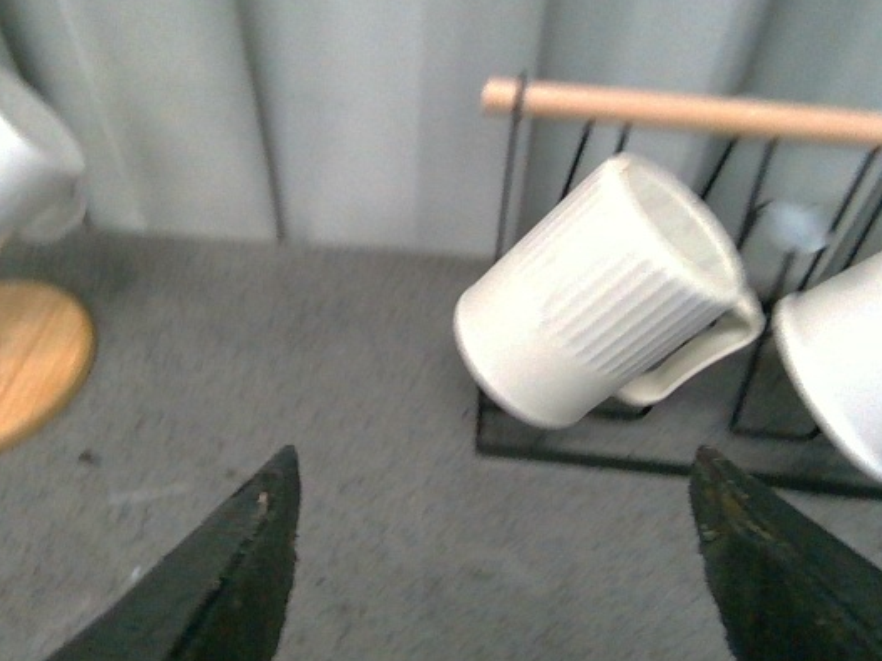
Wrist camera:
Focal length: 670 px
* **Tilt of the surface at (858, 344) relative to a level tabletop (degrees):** 60
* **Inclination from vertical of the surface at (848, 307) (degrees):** 36
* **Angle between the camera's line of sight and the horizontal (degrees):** 48
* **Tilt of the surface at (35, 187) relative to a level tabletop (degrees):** 73
